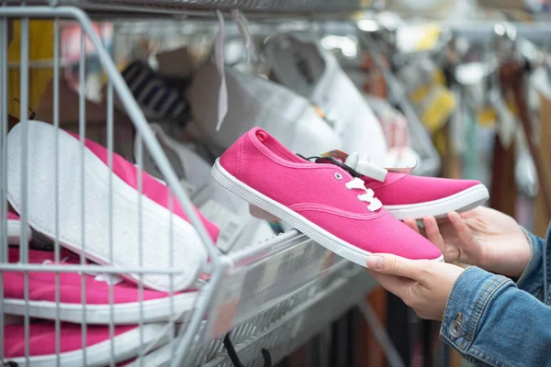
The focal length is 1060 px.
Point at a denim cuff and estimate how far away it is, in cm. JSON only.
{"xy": [468, 306], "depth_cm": 104.2}
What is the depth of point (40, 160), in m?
0.970
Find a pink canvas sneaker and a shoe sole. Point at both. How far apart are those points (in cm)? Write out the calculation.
Pink canvas sneaker: at (317, 199), depth ≈ 109.1 cm
Shoe sole: at (291, 216), depth ≈ 109.1 cm
Offset across the image ≈ 3.2 cm
Depth offset = 109.1 − 109.1 = 0.0 cm
Total distance = √(offset across the image² + depth offset²) = √(3.2² + 0.0²) = 3.2 cm
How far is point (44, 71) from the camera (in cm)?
158.1
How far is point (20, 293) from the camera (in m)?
0.953
